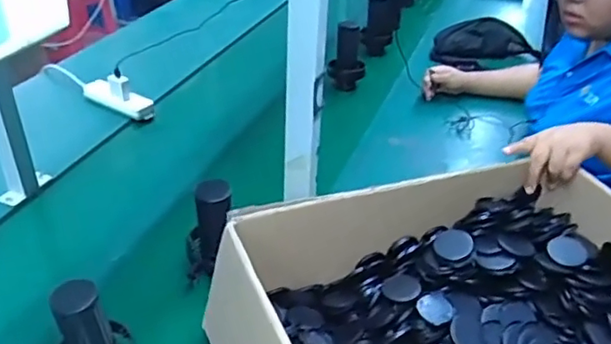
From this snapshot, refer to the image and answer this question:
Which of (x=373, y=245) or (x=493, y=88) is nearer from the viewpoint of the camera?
(x=373, y=245)

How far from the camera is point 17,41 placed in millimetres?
280

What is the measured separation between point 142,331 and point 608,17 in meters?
0.974

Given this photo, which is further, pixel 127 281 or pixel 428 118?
pixel 428 118

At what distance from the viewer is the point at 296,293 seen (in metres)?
0.805

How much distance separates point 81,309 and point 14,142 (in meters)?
0.474

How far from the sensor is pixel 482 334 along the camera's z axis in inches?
28.93

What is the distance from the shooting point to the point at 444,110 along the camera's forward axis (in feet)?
4.537

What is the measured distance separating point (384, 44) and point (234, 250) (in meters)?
1.170

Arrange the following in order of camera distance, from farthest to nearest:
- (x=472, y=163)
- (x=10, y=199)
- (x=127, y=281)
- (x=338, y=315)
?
(x=472, y=163)
(x=10, y=199)
(x=127, y=281)
(x=338, y=315)

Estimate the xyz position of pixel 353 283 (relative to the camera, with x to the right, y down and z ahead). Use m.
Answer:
(0.069, 0.158, 0.815)

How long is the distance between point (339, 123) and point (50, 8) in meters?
1.086

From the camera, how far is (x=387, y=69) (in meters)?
1.624

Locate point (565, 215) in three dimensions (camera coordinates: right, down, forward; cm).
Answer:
(37.7, 6.4, 83.9)

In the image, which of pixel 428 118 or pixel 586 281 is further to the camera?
pixel 428 118

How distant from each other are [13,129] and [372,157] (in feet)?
2.242

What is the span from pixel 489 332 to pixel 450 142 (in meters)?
0.594

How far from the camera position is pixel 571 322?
73.4 centimetres

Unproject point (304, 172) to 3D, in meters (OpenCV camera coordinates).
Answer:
(-0.001, 0.001, 0.800)

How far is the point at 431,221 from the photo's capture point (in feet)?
2.796

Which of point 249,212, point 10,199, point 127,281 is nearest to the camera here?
point 249,212

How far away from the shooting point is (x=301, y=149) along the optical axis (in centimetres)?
77.9

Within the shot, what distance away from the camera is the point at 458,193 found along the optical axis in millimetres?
845
